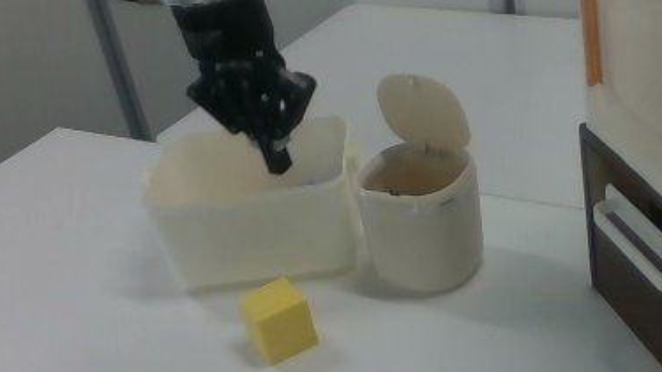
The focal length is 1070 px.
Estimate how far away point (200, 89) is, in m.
0.955
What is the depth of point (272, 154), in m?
0.965
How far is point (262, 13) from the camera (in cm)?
89.0
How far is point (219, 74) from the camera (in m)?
0.925
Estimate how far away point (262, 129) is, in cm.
94.8
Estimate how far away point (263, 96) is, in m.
0.924
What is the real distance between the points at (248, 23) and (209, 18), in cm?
3.2
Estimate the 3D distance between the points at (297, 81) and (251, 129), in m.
0.075
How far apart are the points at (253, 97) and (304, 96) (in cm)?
4.5
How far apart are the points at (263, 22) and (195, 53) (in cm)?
6.3
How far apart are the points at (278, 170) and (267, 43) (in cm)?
12.6
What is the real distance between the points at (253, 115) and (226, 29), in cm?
9.0
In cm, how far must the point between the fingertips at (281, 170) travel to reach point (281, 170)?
1.0
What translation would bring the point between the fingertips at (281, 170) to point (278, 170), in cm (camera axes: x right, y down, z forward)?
-0.1, 0.1, -1.4
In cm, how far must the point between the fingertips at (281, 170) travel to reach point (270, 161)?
2.0
